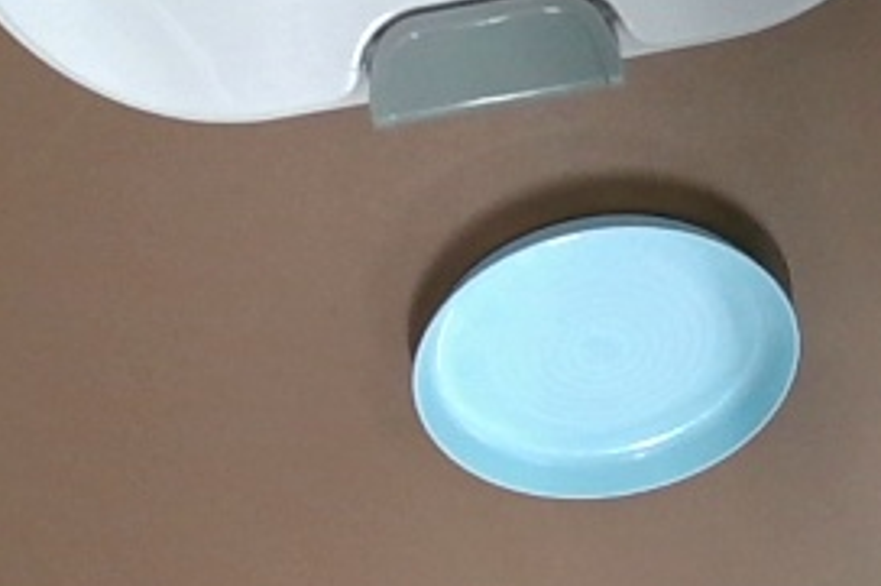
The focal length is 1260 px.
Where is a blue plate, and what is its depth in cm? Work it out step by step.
Position in the image: (613, 354)
Endpoints: (416, 357), (798, 357)
Size in the image = 798 − 416 = 382 px
True size ≈ 18.6 cm
Distance from the camera = focal length × true size ÷ size in the image = 1260 × 18.6 ÷ 382 = 61.4 cm
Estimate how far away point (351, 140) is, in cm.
51.6
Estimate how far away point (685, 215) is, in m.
0.562
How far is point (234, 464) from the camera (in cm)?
66.3
